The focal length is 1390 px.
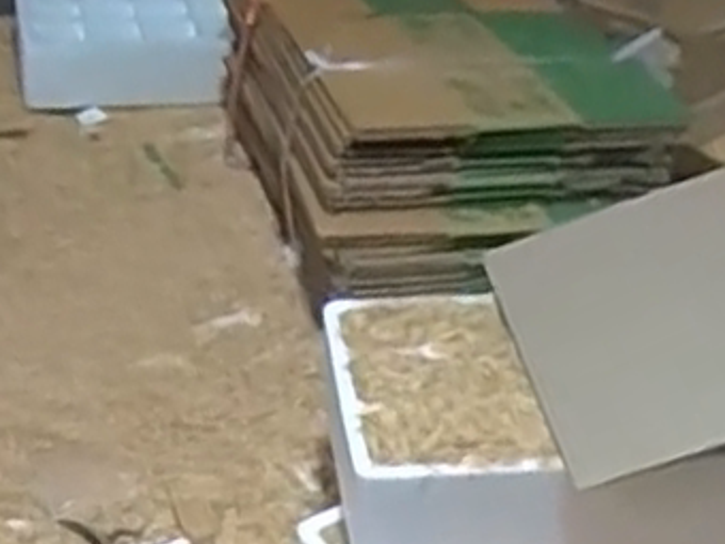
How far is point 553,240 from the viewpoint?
36.01 inches

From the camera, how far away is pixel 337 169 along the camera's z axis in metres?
1.034

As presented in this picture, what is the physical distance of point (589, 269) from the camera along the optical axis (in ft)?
2.891

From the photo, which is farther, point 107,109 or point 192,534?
point 107,109

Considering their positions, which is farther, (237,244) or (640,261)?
(237,244)

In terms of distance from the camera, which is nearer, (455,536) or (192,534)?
(455,536)

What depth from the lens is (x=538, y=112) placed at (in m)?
1.087

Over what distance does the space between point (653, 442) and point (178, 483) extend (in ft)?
1.102

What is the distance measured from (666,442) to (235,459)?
0.329 m

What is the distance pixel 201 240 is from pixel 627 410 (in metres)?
0.500

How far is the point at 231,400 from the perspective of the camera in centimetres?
99.0

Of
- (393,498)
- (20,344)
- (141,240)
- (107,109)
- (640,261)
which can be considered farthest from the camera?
(107,109)

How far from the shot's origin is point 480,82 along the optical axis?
1126mm

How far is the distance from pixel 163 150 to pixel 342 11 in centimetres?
21.6

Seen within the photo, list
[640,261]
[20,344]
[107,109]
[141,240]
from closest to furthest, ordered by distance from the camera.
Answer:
[640,261]
[20,344]
[141,240]
[107,109]

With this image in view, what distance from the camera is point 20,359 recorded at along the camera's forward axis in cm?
101.4

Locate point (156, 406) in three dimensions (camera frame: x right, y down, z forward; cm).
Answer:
(-14.5, 9.5, 97.5)

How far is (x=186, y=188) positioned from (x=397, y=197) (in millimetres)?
238

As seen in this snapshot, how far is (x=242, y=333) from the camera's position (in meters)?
1.087

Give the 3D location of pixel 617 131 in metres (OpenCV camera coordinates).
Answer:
(0.193, -0.108, 1.080)

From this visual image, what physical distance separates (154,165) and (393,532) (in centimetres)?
62.6

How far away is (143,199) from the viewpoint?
1234 millimetres

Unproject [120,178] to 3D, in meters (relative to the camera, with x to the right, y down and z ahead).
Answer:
(-0.224, -0.087, 1.271)
